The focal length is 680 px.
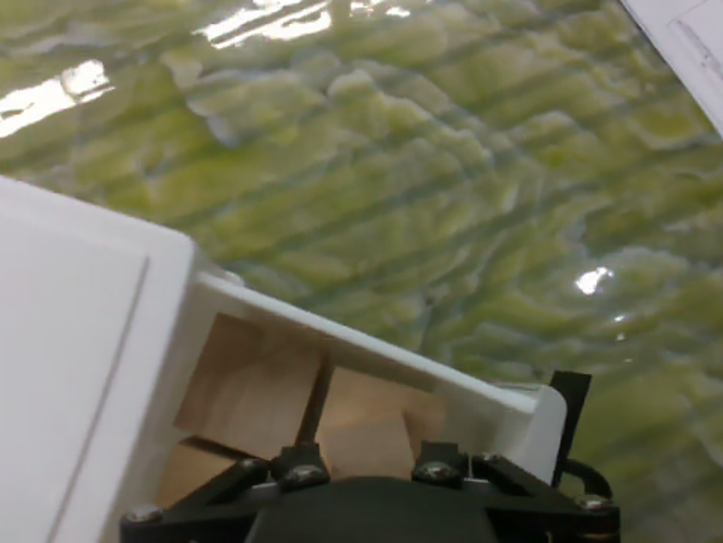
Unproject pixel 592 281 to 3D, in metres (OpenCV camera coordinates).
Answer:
(0.149, 0.006, 0.435)

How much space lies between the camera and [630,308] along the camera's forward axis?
0.432 metres

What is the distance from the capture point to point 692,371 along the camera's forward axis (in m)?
0.425

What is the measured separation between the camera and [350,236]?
0.441 metres

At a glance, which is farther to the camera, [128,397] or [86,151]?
[86,151]

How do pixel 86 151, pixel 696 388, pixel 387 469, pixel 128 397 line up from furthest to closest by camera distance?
pixel 86 151 > pixel 696 388 > pixel 387 469 > pixel 128 397

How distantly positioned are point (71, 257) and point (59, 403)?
49 millimetres

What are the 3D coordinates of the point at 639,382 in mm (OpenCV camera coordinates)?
(175, 70, 424)

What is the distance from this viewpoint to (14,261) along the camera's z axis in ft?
0.772

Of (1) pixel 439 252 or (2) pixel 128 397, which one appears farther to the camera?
(1) pixel 439 252

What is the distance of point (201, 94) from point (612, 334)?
310mm

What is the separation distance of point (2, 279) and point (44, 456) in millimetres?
60

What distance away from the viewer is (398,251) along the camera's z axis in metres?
0.439

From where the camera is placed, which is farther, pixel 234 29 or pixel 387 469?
pixel 234 29

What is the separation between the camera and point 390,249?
43.9 centimetres

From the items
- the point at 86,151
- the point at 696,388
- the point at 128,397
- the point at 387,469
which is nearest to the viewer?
the point at 128,397

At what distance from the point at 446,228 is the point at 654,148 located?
5.92 inches

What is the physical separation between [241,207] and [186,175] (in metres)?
0.042

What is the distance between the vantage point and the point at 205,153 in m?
0.450

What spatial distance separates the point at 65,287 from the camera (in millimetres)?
234

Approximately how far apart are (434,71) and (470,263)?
13.3cm

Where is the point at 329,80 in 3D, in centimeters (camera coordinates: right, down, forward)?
(-2.2, -12.8, 45.8)

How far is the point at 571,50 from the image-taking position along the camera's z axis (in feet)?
1.511
